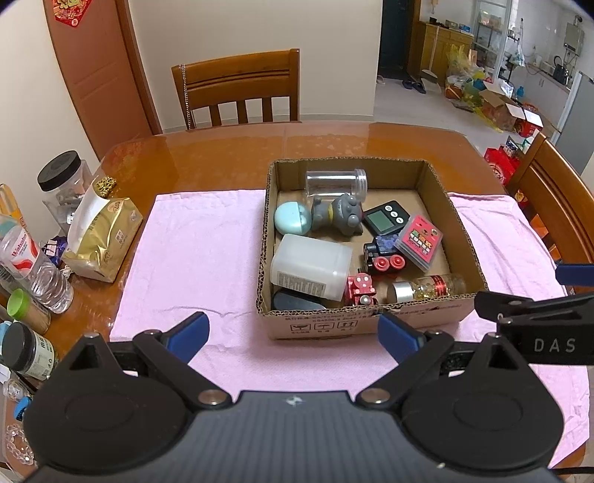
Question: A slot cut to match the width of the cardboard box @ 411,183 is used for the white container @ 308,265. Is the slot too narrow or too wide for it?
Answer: too wide

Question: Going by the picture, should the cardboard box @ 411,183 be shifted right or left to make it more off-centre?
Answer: right

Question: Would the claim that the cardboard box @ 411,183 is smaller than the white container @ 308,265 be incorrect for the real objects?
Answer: yes

